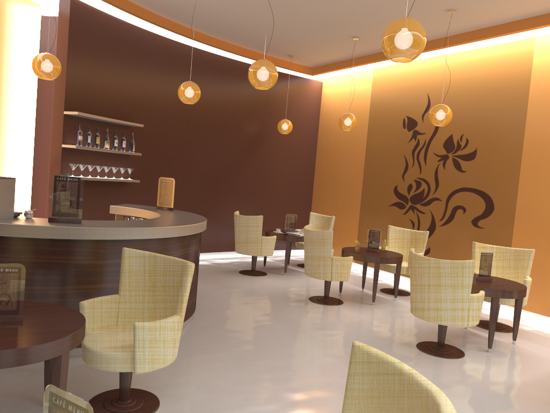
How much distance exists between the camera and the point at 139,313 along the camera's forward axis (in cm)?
352

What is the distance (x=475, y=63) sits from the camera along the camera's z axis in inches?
290

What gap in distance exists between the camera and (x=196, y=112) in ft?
28.2

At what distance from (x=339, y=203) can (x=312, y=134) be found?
1705mm

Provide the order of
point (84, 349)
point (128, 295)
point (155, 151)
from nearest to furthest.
point (84, 349) < point (128, 295) < point (155, 151)

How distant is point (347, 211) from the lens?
379 inches

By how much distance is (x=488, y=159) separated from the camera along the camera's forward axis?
7.13 metres

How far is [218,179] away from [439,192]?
13.1 ft

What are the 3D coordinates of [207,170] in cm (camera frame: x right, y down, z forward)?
(-126, -67, 889)

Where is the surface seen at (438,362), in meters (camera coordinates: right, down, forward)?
(1.57, 1.49, 4.58)

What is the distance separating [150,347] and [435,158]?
6262mm

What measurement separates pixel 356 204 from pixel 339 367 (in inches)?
216

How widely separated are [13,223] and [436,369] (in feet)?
12.6

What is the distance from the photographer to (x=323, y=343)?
4.84m

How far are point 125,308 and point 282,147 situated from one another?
22.6 feet

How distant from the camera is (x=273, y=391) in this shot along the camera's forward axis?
3650 millimetres

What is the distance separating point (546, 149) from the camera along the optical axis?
21.1 feet

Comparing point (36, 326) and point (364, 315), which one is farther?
point (364, 315)

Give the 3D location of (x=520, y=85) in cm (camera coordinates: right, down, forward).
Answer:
(349, -172, 676)

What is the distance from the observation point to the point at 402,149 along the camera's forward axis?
8501 millimetres

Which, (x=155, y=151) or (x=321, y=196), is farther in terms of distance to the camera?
(x=321, y=196)

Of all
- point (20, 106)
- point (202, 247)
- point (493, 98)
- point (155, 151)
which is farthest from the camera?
point (202, 247)

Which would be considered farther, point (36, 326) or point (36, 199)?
point (36, 199)
